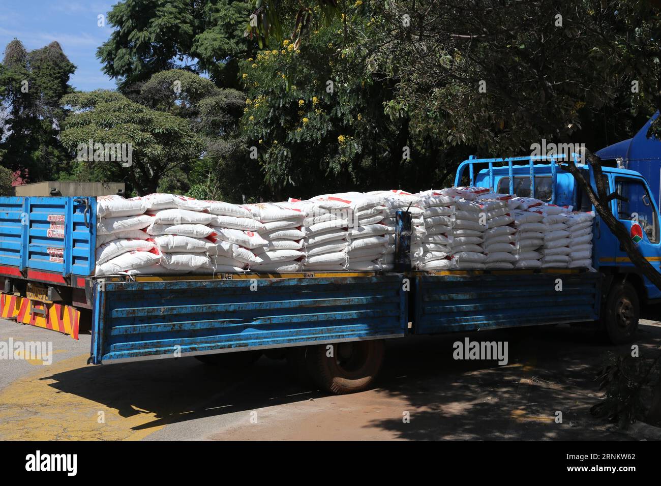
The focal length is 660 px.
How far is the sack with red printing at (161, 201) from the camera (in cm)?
564.5
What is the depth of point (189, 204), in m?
5.805
